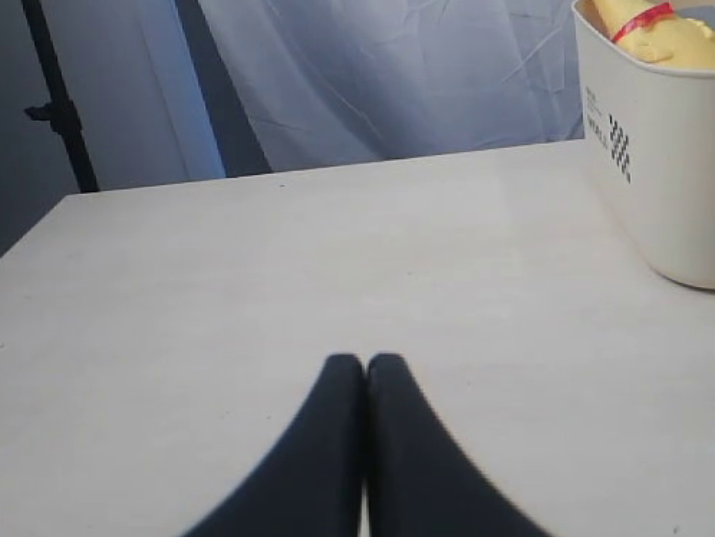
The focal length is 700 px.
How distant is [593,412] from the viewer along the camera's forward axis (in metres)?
0.375

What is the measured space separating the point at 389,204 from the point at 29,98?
64.9cm

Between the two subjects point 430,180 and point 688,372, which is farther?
point 430,180

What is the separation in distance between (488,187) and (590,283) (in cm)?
17.1

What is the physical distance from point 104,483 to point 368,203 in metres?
0.326

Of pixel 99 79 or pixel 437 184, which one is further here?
pixel 99 79

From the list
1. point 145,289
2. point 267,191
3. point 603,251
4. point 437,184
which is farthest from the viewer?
point 267,191

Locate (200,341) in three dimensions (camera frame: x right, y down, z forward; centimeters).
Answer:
(-10.7, 4.9, 48.9)

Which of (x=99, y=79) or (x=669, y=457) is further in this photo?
(x=99, y=79)

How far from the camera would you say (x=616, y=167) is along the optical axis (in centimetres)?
48.6

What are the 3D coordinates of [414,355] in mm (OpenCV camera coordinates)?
(35, 53, 438)

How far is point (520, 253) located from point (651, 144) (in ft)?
0.428

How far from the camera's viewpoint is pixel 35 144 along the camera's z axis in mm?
1041

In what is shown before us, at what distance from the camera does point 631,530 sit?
1.037ft

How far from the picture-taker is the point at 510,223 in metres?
0.556

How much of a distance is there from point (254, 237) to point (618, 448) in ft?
1.150

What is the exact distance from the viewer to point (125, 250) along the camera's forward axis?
62.4 cm

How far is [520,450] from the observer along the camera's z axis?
0.364 meters

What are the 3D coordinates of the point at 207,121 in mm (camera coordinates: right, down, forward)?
(-229, -224, 1065)

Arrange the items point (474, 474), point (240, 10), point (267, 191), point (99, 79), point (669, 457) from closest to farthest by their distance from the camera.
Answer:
point (474, 474) → point (669, 457) → point (267, 191) → point (240, 10) → point (99, 79)

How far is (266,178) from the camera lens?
28.10 inches

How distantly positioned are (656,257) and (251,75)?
0.647 m

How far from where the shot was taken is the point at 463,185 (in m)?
0.626
